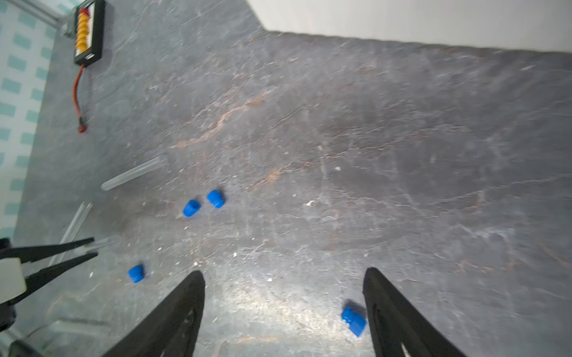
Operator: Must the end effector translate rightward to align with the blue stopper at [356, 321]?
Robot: Yes
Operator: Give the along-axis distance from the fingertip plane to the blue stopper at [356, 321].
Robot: 46 mm
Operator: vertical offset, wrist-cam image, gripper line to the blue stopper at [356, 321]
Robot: 109 mm down
